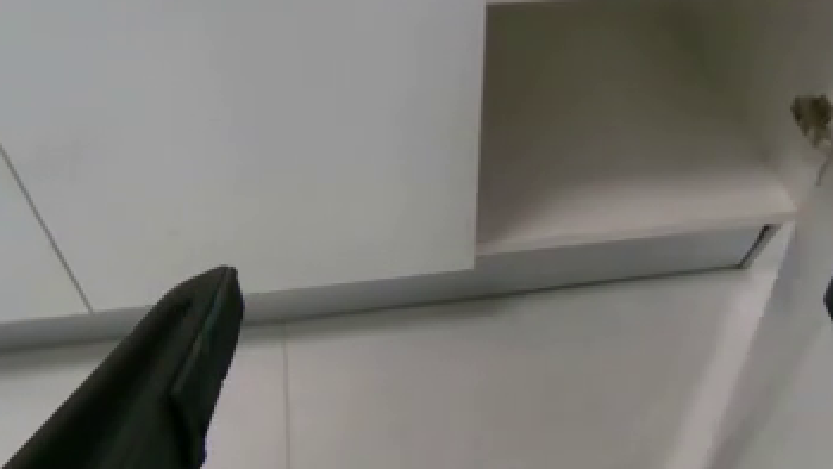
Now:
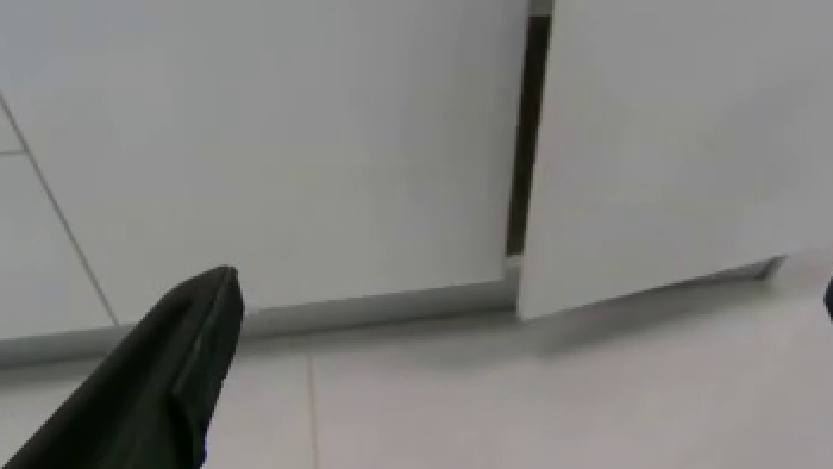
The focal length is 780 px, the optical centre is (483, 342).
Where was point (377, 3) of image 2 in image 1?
out of view
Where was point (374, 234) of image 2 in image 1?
[344, 223]
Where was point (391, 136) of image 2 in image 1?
[356, 125]
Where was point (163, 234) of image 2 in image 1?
[132, 222]
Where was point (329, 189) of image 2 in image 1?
[297, 177]
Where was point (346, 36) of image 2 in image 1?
[306, 25]
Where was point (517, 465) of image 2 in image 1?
[488, 453]
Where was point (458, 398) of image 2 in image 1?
[431, 387]
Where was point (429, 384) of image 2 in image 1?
[403, 373]
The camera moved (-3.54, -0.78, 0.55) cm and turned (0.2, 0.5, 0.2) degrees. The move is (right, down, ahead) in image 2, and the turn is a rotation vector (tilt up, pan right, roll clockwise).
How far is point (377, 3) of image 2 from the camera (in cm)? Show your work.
Same point in image 1: out of view, so can't triangulate
Depth by eye ≈ 53.5 cm
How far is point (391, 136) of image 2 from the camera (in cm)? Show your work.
Same point in image 1: (356, 125)
Lens distortion: small
Corrected for the turn = (356, 125) rotated by (-0.2, -0.5, -0.2) degrees = (348, 128)
Shift in x = 348 - 391 = -43 px
Pixels from centre = 348 - 483 = -135 px
Depth = (focal length * move right - pixels from centre * move ahead) / shift = (780 * (-3.54) - (-135) * 0.55) / (-43) = (-2761.2 - (-74.25)) / (-43) = -2686.95 / (-43) = 62.5 cm
